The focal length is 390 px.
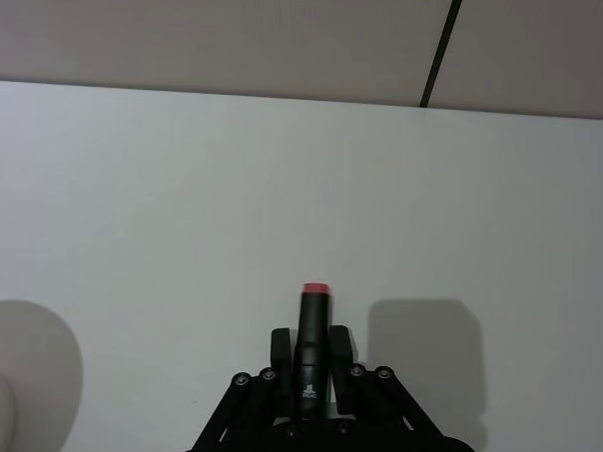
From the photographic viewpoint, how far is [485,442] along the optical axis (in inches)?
6.73

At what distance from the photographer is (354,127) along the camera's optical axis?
0.238m

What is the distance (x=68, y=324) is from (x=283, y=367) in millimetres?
126

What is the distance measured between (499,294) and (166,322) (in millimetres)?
170

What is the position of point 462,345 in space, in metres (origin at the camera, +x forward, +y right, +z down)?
(0.189, 0.078, 0.058)

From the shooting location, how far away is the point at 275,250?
0.214m

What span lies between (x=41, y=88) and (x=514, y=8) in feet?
0.956

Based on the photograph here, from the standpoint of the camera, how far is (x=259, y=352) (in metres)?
0.192

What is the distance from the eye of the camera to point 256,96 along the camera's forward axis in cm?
25.6

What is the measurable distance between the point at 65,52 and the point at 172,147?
92mm

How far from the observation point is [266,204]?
22.5 cm

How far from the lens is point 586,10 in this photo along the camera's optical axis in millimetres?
174

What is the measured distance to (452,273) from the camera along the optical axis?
8.03 inches

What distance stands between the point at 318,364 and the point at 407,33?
0.166 meters

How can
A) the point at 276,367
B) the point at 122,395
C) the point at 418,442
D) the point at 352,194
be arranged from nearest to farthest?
the point at 418,442 → the point at 276,367 → the point at 122,395 → the point at 352,194

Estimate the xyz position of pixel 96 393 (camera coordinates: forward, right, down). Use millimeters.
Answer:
(189, -99, 81)

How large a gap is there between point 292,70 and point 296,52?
0.014m

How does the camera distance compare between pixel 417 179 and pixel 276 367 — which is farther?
pixel 417 179

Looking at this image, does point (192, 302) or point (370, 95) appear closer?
point (192, 302)

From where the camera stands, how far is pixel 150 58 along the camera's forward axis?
9.39 inches

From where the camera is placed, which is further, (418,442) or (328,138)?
(328,138)

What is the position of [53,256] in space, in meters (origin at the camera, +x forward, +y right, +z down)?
(0.221, -0.140, 0.018)

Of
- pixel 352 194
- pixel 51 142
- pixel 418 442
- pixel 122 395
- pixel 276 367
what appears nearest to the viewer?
pixel 418 442
